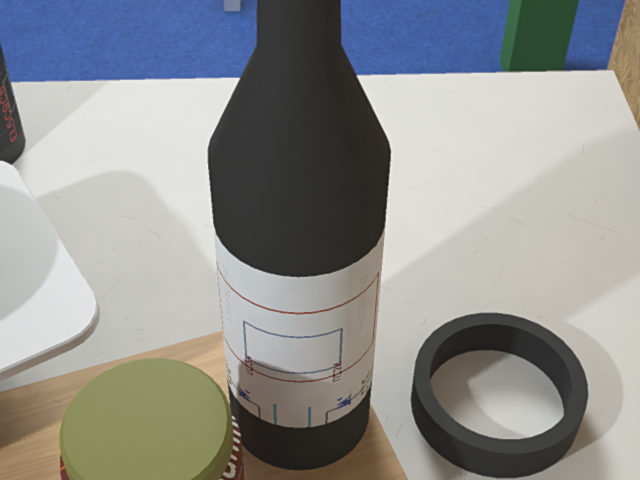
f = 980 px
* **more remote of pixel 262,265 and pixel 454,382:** Pixel 454,382
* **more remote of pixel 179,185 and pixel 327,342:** Pixel 179,185
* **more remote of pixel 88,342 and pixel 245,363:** Pixel 88,342
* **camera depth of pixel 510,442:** 49.9 centimetres
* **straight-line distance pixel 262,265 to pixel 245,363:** 7.6 centimetres
